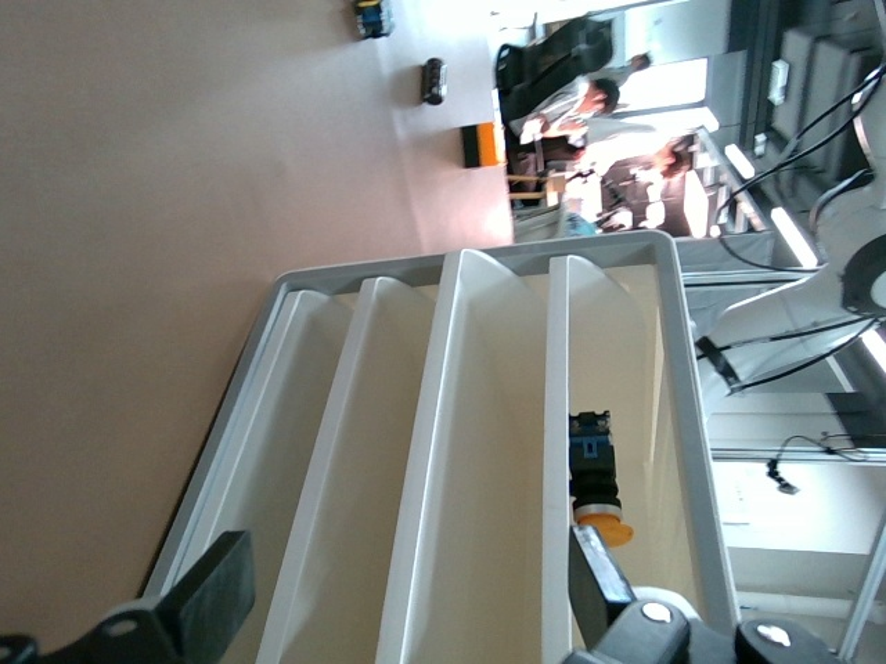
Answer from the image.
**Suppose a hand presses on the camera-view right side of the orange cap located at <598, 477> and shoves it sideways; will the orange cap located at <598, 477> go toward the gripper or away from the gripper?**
toward the gripper

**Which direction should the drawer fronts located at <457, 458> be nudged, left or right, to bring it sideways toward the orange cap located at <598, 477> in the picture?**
right

